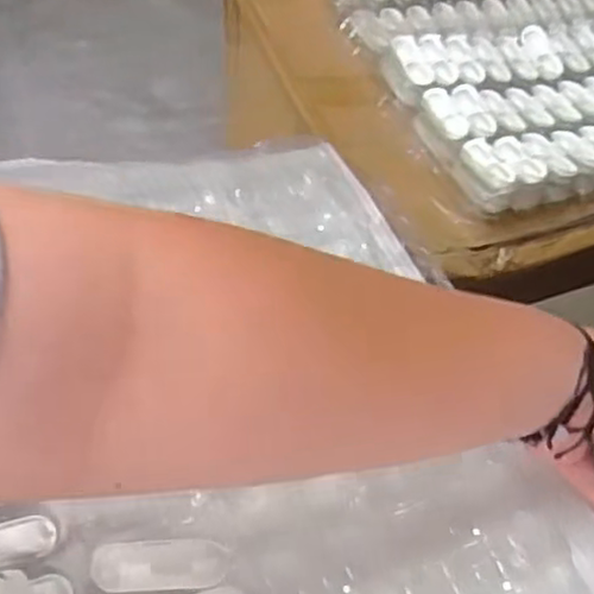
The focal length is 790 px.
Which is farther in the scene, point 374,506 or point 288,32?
point 288,32

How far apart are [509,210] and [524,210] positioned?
14mm

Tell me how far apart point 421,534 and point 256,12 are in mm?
602

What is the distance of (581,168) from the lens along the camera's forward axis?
69.2 centimetres

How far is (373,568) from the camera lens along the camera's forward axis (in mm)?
420

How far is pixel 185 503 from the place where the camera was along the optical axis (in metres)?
0.410

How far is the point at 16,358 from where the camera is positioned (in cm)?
20.6

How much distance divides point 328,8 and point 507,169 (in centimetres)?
30.9

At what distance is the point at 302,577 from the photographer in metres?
0.416

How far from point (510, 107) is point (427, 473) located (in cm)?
43.8

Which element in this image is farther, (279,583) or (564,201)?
(564,201)

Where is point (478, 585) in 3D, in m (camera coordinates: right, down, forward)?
(0.097, 0.154, 0.417)

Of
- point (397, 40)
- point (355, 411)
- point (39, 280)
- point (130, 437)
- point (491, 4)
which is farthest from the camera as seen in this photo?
point (491, 4)

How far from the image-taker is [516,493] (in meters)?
0.442

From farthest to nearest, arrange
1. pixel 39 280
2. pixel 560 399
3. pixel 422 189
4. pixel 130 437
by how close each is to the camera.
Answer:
pixel 422 189, pixel 560 399, pixel 130 437, pixel 39 280

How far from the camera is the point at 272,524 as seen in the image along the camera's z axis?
0.432 m

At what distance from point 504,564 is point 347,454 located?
16.2cm

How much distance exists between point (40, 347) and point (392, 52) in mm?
662

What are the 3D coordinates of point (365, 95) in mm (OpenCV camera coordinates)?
(66, -195, 773)

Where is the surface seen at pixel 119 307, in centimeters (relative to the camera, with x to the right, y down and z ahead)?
(-5.0, 0.3, 22.1)

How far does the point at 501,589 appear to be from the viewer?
416 mm

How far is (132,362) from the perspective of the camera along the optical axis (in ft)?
0.743
